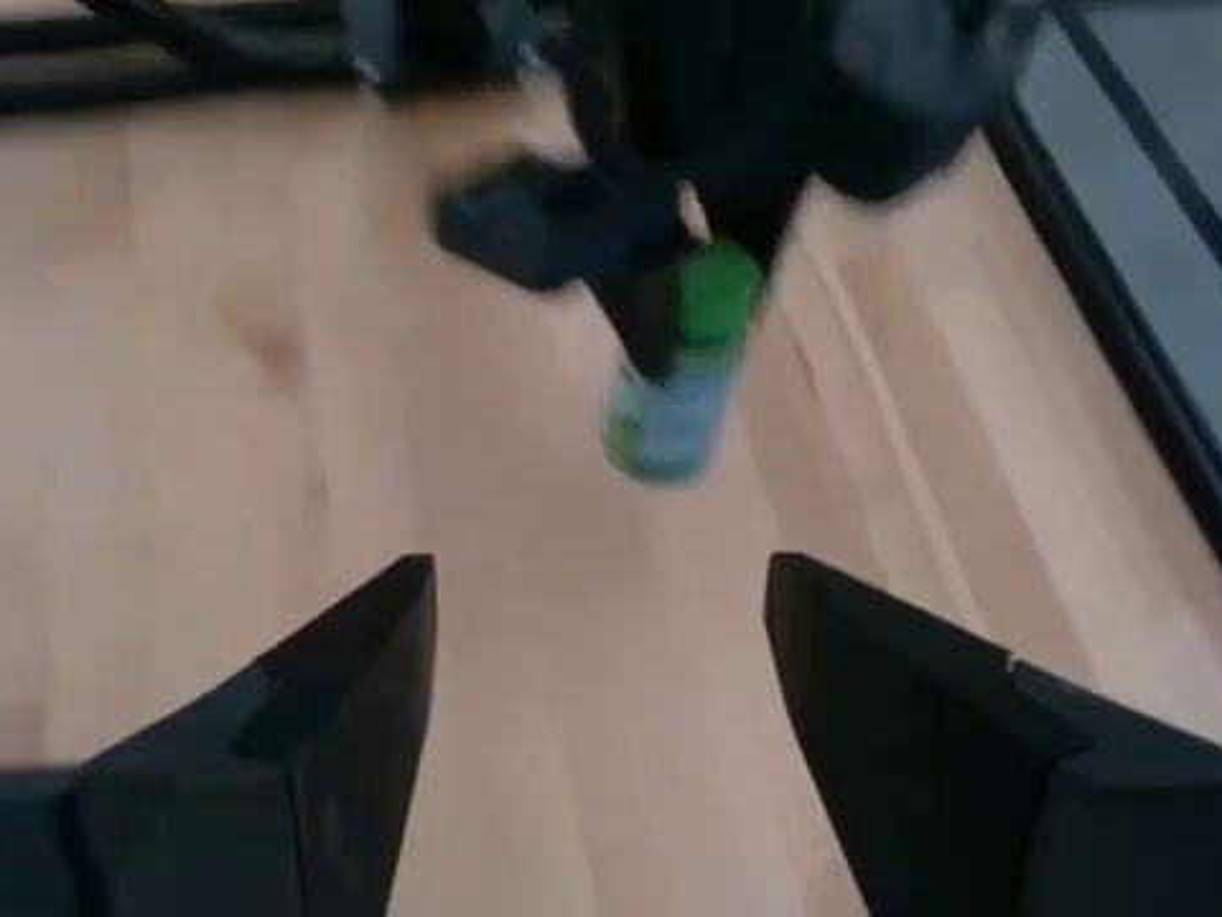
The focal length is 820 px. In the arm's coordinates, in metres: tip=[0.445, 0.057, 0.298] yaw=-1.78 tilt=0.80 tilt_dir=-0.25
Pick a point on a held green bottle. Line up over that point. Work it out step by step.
Held green bottle: pixel (678, 378)
Spot straight below the gripper: (517, 776)
Offset right in the picture ≈ 0.058 m
Offset up in the picture ≈ 0.136 m
Picture right, in the arm's axes = (cos(yaw), sin(yaw)) = (cos(-1.78), sin(-1.78)) = (-0.208, -0.978)
Picture up, in the arm's axes = (-sin(yaw), cos(yaw)) = (0.978, -0.208)
Move = offset right · picture right + offset up · picture up = 0.058 · (-0.208, -0.978) + 0.136 · (0.978, -0.208) = (0.121, -0.085) m
New position = tip + move = (0.445, 0.057) + (0.121, -0.085) = (0.566, -0.028) m
Distance to move = √(0.121² + (-0.085)²) = 0.148 m
Lined up already (within 0.02 m)? 0.148 ≥ 0.02, so no
